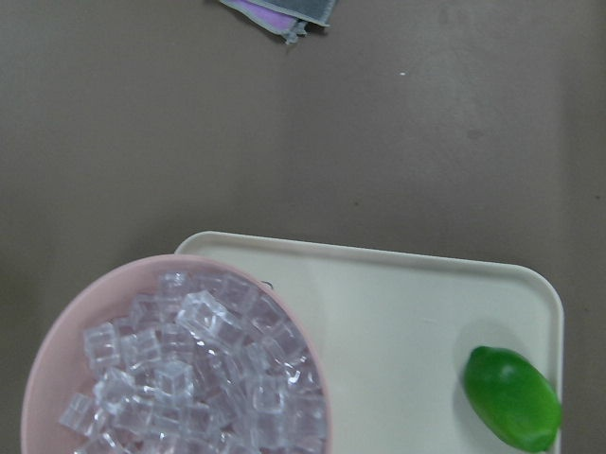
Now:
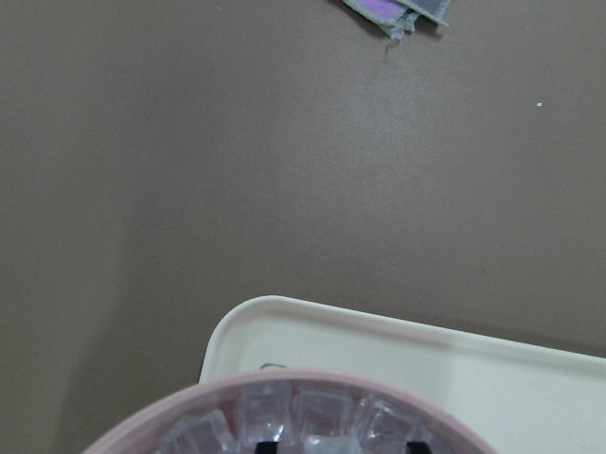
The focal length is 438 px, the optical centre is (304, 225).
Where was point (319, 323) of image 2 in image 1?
[240, 246]
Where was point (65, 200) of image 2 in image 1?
[88, 184]
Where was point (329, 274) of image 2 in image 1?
[248, 215]
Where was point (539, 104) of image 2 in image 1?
[402, 73]
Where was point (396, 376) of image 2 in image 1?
[291, 277]
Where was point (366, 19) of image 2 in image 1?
[273, 30]
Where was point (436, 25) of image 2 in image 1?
[322, 27]
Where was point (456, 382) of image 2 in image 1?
[332, 279]
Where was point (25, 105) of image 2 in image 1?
[62, 127]
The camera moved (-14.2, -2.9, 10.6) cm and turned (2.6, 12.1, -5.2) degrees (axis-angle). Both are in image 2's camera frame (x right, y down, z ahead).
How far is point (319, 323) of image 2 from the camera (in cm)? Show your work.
Same point in image 1: (240, 246)
Lens distortion: small
With the camera's turn undone = (240, 246) rotated by (-2.6, -12.1, 5.2) degrees = (138, 257)
Shift in x = 138 - 319 = -181 px
Pixels from centre = 138 - 304 = -166 px
Depth = (focal length · move right - pixels from centre · move ahead) / shift = (438 · (-14.2) - (-166) · 10.6) / (-181) = (-6219.6 - (-1759.6)) / (-181) = -4460 / (-181) = 24.6 cm
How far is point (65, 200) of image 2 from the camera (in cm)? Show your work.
Same point in image 1: (88, 184)
Lens distortion: small
With the camera's turn undone = (88, 184) rotated by (-2.6, -12.1, 5.2) degrees = (-36, 173)
Shift in x = -36 - 65 = -101 px
Pixels from centre = -36 - 304 = -340 px
Depth = (focal length · move right - pixels from centre · move ahead) / shift = (438 · (-14.2) - (-340) · 10.6) / (-101) = (-6219.6 - (-3604)) / (-101) = -2615.6 / (-101) = 25.9 cm
